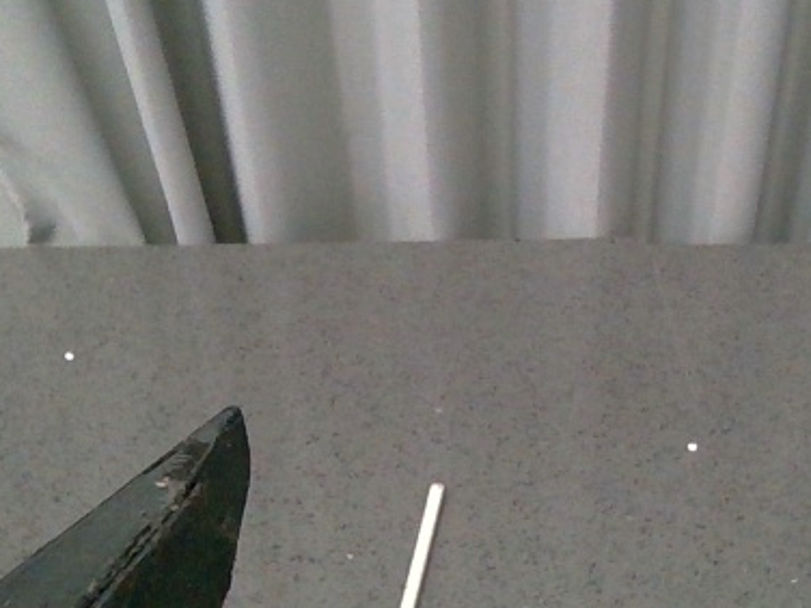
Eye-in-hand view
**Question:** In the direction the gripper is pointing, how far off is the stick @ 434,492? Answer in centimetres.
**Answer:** 25.7cm

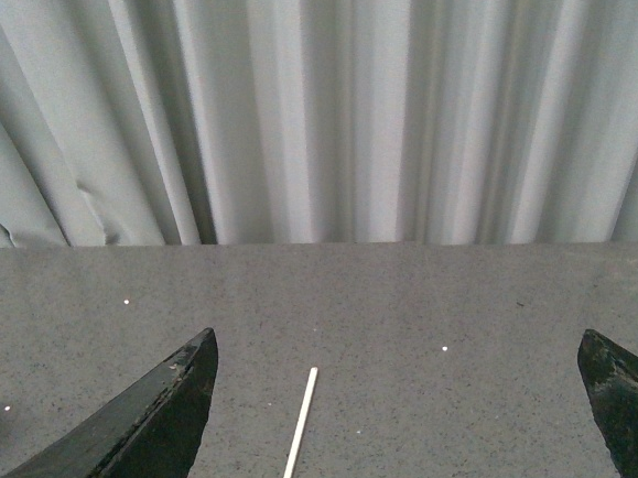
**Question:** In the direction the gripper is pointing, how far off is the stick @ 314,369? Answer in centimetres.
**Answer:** 26.0cm

